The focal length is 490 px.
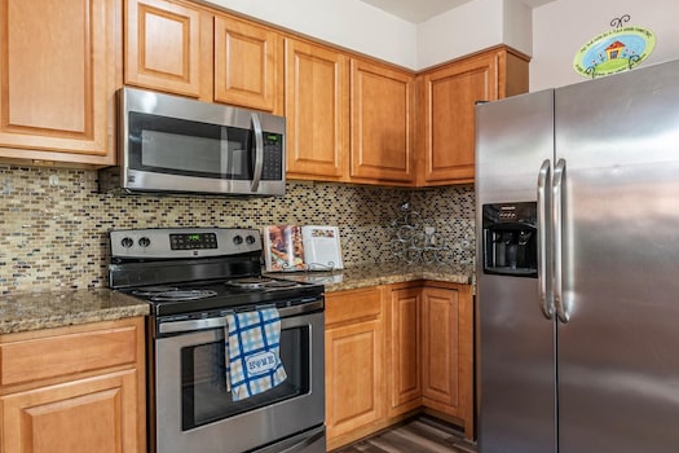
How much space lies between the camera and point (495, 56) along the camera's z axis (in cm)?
276

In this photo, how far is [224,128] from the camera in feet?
7.28

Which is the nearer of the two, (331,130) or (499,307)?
(499,307)

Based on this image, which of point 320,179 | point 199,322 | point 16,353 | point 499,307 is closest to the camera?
point 16,353

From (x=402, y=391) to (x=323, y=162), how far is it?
135cm

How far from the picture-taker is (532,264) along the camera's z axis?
205 centimetres

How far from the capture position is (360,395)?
2.50m

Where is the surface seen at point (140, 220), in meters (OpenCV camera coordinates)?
(-0.93, -0.03, 2.34)

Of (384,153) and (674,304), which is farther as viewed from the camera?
(384,153)

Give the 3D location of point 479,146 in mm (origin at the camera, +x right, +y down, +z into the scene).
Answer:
(643, -365, 2228)

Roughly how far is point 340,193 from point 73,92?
1.63 metres

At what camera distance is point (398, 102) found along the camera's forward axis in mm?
3102

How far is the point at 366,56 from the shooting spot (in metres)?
2.91

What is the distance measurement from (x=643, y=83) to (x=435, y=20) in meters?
1.65

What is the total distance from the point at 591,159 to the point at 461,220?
138 centimetres

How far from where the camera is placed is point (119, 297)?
6.39ft

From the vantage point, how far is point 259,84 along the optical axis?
2.43 m

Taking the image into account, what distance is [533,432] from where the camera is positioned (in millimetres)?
2037

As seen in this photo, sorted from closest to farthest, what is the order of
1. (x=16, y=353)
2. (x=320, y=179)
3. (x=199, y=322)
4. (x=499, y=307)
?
(x=16, y=353) < (x=199, y=322) < (x=499, y=307) < (x=320, y=179)

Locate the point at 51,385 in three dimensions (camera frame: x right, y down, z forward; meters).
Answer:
(-0.90, 0.50, 1.58)

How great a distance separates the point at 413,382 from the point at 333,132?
4.90 feet

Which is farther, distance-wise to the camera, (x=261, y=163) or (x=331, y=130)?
(x=331, y=130)

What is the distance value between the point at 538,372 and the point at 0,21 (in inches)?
95.6
